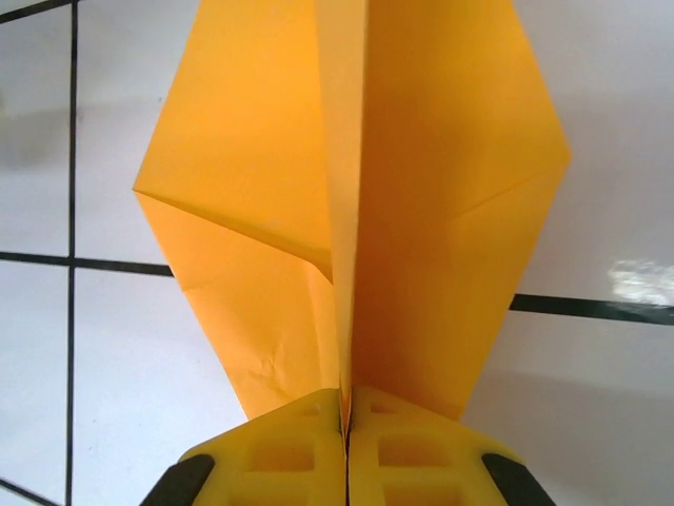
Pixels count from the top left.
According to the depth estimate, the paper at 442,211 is 0.098 metres from the camera.
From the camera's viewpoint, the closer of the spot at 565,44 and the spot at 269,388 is the spot at 565,44.
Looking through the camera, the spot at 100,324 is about 0.154 metres away.
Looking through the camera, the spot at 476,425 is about 0.101 metres away.
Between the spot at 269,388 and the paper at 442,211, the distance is 0.068 metres.
